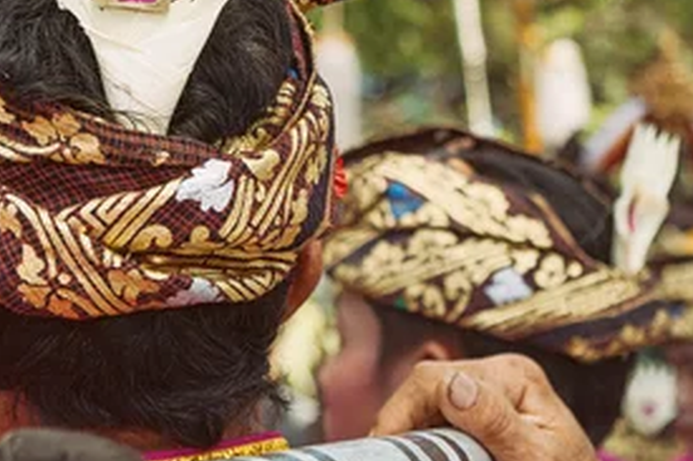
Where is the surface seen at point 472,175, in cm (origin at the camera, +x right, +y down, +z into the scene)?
(18, -8, 320)

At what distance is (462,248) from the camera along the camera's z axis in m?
3.08

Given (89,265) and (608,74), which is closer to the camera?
(89,265)

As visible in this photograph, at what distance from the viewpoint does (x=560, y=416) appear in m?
2.21

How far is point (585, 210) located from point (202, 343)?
1395 millimetres

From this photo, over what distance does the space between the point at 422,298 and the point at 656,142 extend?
401 millimetres

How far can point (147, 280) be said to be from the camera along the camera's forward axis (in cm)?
186

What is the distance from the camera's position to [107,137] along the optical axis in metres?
1.85

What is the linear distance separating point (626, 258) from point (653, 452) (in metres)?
2.48

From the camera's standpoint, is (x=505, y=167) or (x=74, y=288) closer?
(x=74, y=288)

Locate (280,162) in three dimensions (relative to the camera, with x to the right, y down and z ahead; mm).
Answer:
(-57, -59, 1925)

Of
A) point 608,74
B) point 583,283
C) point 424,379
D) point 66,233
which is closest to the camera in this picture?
point 66,233

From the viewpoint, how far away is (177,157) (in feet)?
6.10

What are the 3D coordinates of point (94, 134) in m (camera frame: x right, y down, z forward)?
(-0.21, -0.08, 1.85)

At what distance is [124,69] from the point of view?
1908mm

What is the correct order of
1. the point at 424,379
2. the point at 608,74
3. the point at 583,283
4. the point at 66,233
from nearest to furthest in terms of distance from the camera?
the point at 66,233, the point at 424,379, the point at 583,283, the point at 608,74

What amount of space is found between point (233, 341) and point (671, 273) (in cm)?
317

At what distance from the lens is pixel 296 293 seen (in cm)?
216

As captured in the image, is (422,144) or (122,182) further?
(422,144)

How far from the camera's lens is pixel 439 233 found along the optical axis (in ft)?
10.2

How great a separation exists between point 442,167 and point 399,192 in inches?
3.2

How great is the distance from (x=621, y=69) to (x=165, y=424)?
1183 centimetres

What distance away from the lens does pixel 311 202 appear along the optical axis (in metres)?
1.98
